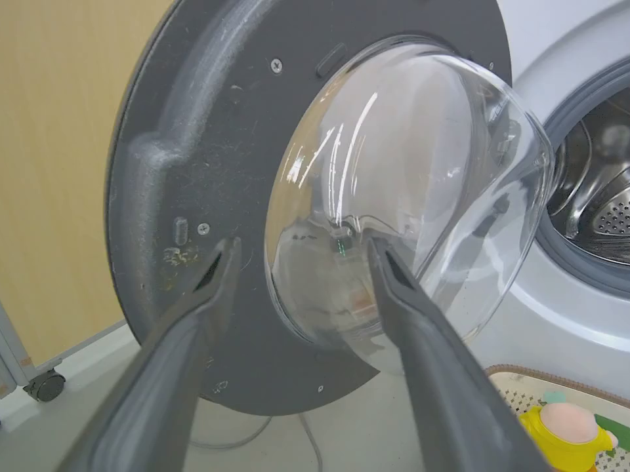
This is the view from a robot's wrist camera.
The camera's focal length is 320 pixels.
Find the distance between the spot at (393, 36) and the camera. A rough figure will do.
about 24 cm

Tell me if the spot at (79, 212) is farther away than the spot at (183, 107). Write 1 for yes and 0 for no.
1

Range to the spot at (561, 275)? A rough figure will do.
about 50 cm

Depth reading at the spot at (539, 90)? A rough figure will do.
about 42 cm

